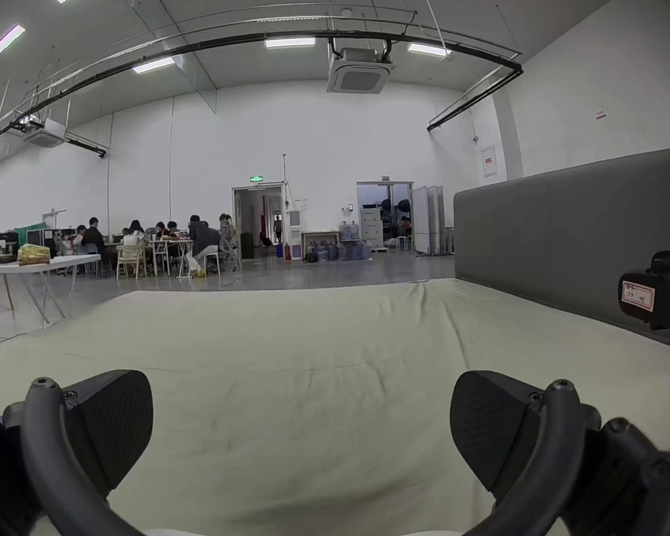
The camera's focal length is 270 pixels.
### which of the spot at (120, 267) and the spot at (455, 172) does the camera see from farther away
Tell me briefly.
The spot at (455, 172) is further.

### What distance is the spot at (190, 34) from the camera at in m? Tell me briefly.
Depth: 3.49m.

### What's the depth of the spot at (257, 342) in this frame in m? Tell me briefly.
It's 0.75m away.

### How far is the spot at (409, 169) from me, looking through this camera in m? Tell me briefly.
Estimated at 7.34m.

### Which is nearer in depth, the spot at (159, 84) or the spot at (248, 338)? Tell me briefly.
The closer one is the spot at (248, 338).

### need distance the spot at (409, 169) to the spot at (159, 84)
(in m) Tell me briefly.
They're about 7.79m apart.

